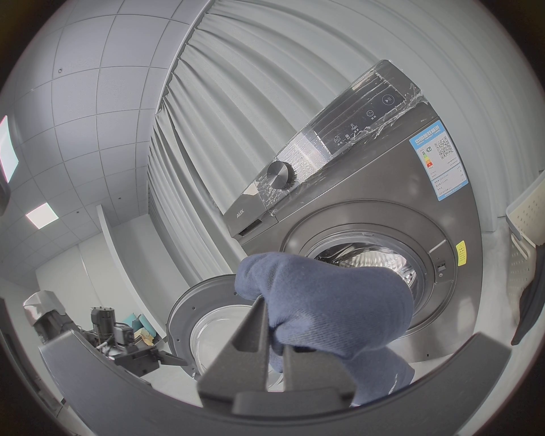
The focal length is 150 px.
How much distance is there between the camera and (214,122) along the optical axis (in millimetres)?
1038

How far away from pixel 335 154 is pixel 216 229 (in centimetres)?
136.3

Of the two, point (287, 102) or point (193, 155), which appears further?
point (193, 155)

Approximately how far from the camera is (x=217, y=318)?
1.127ft

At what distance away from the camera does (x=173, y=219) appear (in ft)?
6.064

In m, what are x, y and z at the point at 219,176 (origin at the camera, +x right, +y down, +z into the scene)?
(-0.456, -0.344, 1.188)

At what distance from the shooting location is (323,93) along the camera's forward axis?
23.32 inches

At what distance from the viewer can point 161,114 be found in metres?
1.406

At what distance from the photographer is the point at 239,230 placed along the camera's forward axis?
1.472ft

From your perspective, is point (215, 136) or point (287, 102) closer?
point (287, 102)

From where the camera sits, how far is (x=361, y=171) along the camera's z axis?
0.218m

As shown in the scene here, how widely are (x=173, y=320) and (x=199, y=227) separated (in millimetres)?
1213

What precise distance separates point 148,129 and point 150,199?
183.9 cm

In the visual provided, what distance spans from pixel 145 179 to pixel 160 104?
5.738 ft

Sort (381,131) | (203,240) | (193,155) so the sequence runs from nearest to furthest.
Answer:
1. (381,131)
2. (193,155)
3. (203,240)

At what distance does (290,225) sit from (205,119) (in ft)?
4.228

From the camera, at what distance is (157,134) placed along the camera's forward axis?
148.5cm

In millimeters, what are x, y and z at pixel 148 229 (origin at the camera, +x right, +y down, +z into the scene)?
(-3425, 332, 3274)

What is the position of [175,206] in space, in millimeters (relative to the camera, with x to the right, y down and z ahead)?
(-1222, -140, 1637)

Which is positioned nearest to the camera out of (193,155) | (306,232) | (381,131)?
(381,131)

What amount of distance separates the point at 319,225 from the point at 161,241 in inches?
171.65

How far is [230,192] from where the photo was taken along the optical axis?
116.5 cm
